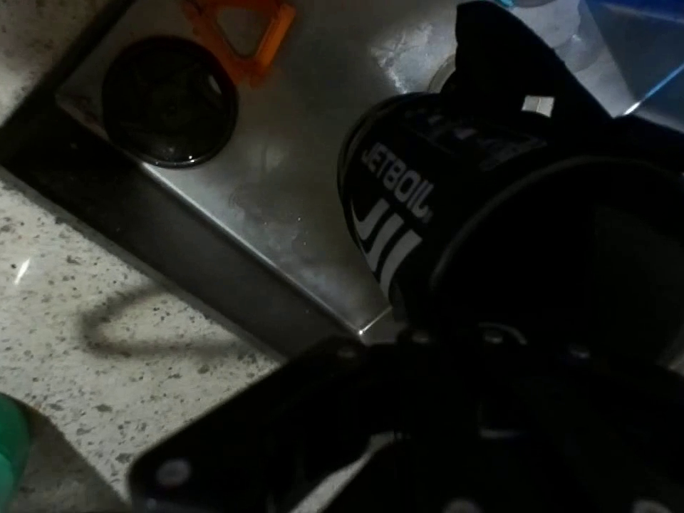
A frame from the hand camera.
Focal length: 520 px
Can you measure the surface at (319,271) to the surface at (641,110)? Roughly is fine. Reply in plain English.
Between the surface at (319,271) and the surface at (641,110), the distance is 14 inches.

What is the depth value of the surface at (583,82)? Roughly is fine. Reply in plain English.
The distance between the lens and the surface at (583,82) is 20 inches.

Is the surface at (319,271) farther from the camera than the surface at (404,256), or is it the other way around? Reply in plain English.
Measured from the camera, the farther of the surface at (319,271) and the surface at (404,256) is the surface at (319,271).

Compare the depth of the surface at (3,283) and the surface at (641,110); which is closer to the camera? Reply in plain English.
Out of the surface at (3,283) and the surface at (641,110), closest to the camera is the surface at (3,283).

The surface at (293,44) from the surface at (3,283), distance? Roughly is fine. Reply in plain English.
Between the surface at (293,44) and the surface at (3,283), the distance is 11 inches.

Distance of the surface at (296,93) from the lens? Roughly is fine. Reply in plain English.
From where the picture was taken, the surface at (296,93) is about 18 inches away.

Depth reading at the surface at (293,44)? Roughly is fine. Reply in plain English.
The surface at (293,44) lies at roughly 17 inches from the camera.

